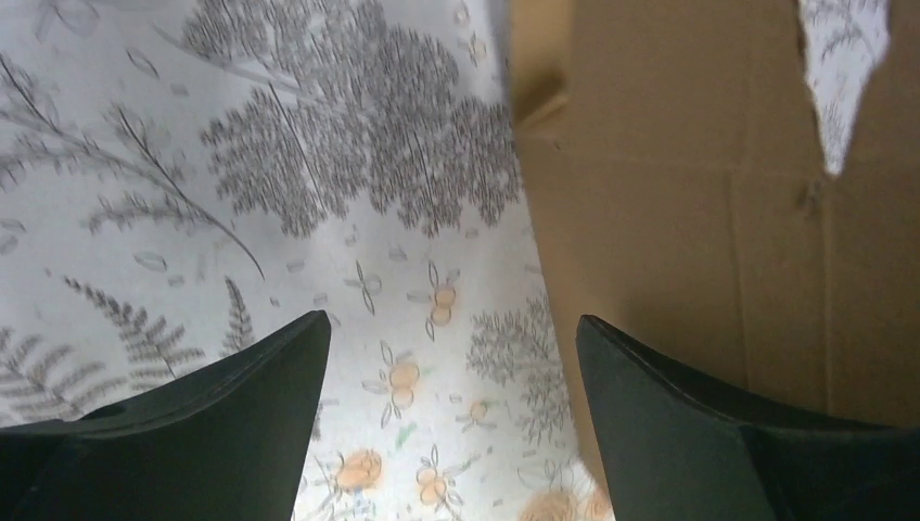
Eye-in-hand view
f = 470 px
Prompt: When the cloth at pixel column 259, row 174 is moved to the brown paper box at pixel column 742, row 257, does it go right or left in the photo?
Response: right

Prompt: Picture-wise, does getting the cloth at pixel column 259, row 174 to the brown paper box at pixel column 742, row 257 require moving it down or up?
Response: down

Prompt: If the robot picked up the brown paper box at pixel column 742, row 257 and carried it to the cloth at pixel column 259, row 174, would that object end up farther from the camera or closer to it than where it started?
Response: farther

